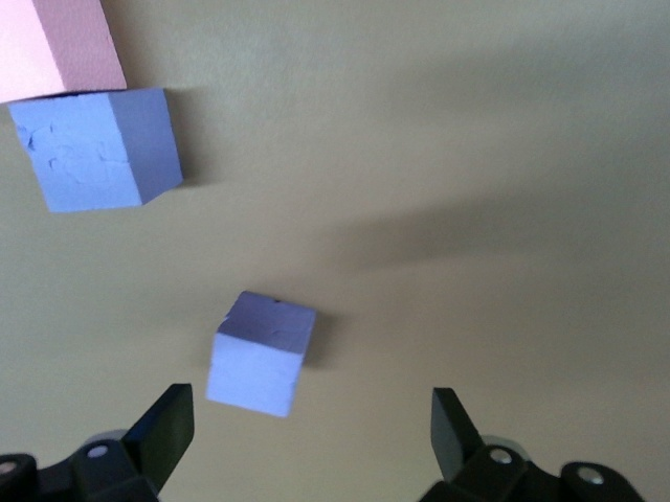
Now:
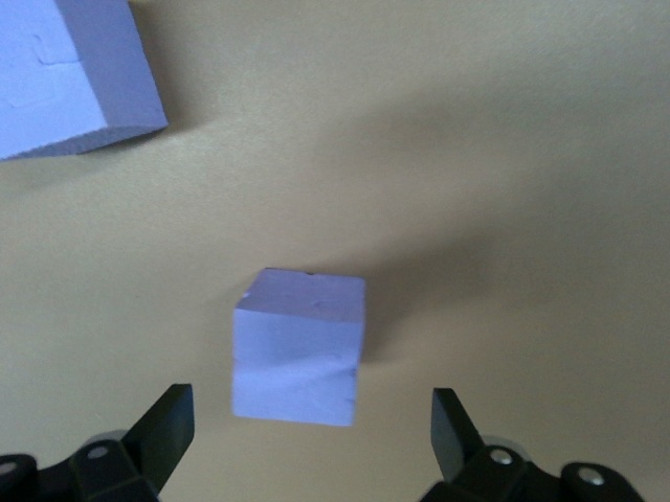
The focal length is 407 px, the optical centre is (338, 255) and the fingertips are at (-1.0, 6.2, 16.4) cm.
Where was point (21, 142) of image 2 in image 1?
[80, 205]
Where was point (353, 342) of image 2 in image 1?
[295, 366]
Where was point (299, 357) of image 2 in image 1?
[256, 370]
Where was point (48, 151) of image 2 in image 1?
[98, 210]
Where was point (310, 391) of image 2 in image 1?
[261, 392]
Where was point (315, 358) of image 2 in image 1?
[268, 372]
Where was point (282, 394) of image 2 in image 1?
[241, 391]
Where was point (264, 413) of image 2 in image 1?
[228, 401]
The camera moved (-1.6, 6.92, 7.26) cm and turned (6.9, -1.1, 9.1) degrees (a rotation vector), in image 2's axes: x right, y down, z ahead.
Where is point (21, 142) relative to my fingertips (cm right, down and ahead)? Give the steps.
Same point in image 1: (80, 205)
Lens distortion: small
Corrected for the turn = (80, 205) rotated by (-6.9, 1.1, -9.1) degrees = (90, 295)
Shift in y = 295 - 142 = 153 px
Pixels from centre = 295 - 255 = 40 px
Depth = (focal length * move down - pixels from centre * move ahead) / shift = (407 * 6.92 - 40 * 7.26) / 153 = (2816.44 - 290.4) / 153 = 2526.04 / 153 = 16.5 cm
Right of the camera = (x - centre x) * depth / focal length = (21 - 338) * 16.5 / 407 = -12.9 cm
Down from the camera = (y - centre y) * depth / focal length = (142 - 255) * 16.5 / 407 = -4.6 cm
From the fingertips = (right, down, depth) - fingertips = (-12.9, -4.6, 16.5) - (-1.0, 6.2, 16.4) = (-11.9, -10.8, 0.1) cm
Would closing now pinch that exact spot? no
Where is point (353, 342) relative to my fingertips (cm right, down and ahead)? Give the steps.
Same point in image 1: (295, 366)
Lens distortion: small
Corrected for the turn = (295, 366) rotated by (-6.9, 1.1, -9.1) degrees = (324, 425)
Shift in y = 425 - 342 = 83 px
Pixels from centre = 425 - 255 = 170 px
Depth = (focal length * move down - pixels from centre * move ahead) / shift = (407 * 6.92 - 170 * 7.26) / 83 = (2816.44 - 1234.2) / 83 = 1582.24 / 83 = 19.1 cm
Right of the camera = (x - centre x) * depth / focal length = (353 - 338) * 19.1 / 407 = 0.7 cm
Down from the camera = (y - centre y) * depth / focal length = (342 - 255) * 19.1 / 407 = 4.1 cm
From the fingertips = (right, down, depth) - fingertips = (0.7, 4.1, 19.1) - (-1.0, 6.2, 16.4) = (1.7, -2.1, 2.7) cm
Would closing now pinch that exact spot? no
